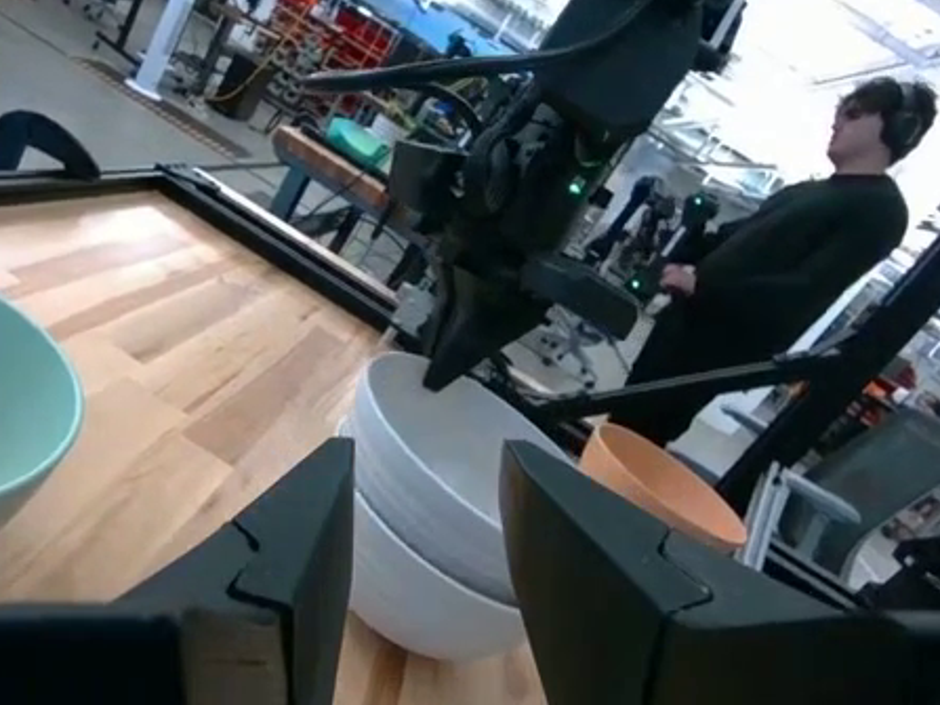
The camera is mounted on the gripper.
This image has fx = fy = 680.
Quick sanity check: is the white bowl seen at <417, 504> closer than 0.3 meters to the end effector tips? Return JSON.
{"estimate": true}
